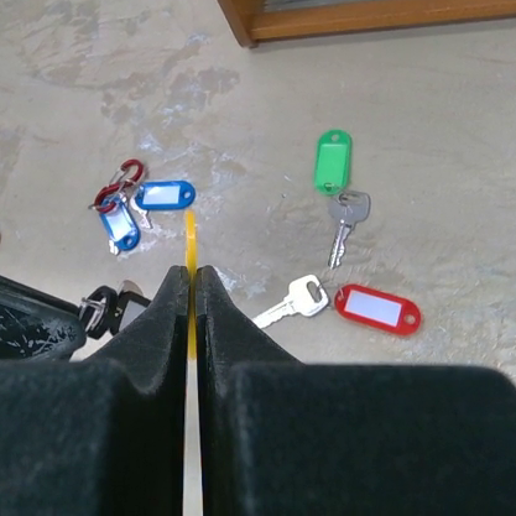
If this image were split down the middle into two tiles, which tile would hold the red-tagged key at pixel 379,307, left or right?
right
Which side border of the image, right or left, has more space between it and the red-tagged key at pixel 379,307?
left
